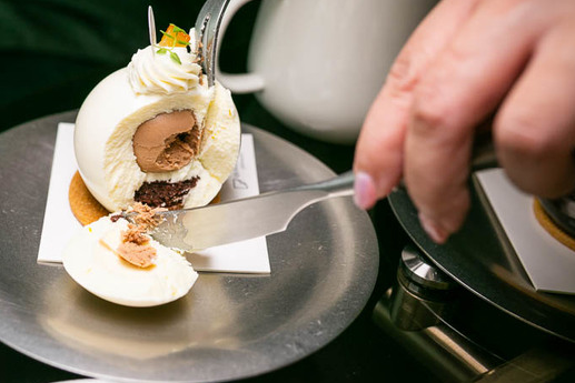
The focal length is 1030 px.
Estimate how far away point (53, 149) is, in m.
0.465
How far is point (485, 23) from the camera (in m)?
0.310
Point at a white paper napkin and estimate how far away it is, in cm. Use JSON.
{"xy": [199, 261], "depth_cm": 40.5}
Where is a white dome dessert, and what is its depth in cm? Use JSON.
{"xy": [156, 132], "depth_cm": 43.1}
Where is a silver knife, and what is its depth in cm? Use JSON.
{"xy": [268, 210], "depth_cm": 38.3}
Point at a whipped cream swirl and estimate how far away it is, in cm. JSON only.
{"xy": [164, 70], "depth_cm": 41.6}
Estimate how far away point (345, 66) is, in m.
0.466
